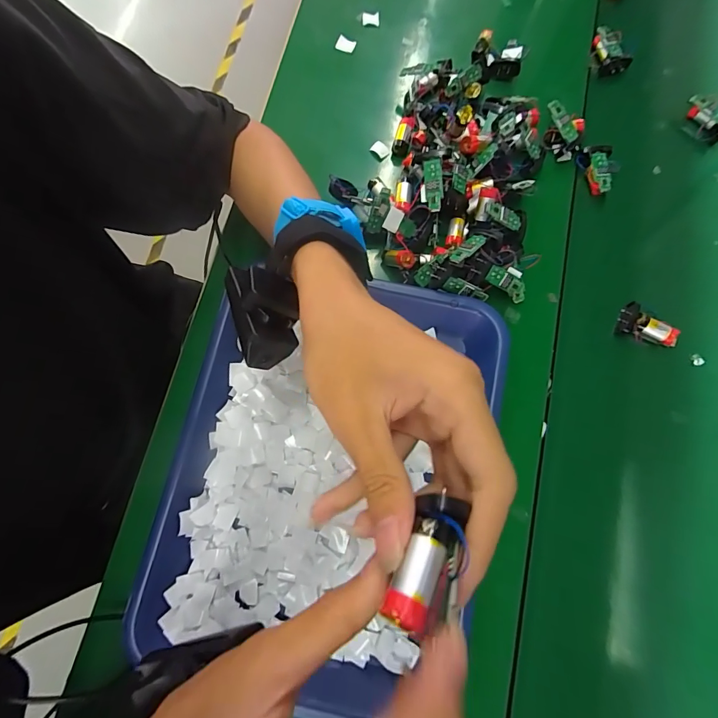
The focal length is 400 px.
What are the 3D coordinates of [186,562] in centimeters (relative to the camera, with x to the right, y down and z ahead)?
(-14.1, 16.7, 32.6)

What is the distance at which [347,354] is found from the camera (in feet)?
0.557

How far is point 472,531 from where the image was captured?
0.144 meters

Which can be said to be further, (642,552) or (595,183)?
(642,552)

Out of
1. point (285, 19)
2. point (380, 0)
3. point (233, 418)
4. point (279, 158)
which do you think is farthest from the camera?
point (285, 19)

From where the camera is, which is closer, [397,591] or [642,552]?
[397,591]

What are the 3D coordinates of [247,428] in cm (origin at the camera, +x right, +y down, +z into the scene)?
(-9.6, 6.0, 34.3)

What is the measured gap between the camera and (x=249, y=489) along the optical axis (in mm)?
336

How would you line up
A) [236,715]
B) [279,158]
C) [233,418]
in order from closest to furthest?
[236,715] → [279,158] → [233,418]

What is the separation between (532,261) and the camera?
0.362m

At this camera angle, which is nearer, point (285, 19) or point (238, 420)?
point (238, 420)

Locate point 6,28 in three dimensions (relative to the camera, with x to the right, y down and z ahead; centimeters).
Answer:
(-15.9, -14.9, 17.9)

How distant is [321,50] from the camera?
0.455 metres

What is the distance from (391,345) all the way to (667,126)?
483 mm

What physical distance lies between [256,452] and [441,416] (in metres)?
0.227

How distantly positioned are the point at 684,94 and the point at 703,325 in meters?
0.251

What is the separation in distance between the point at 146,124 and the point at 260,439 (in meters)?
0.240

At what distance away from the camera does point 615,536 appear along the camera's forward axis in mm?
511

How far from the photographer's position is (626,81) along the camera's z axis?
1.456 feet

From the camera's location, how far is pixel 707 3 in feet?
1.499

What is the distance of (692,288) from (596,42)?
0.965ft

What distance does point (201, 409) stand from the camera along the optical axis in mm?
344

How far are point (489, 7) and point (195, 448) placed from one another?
585 millimetres
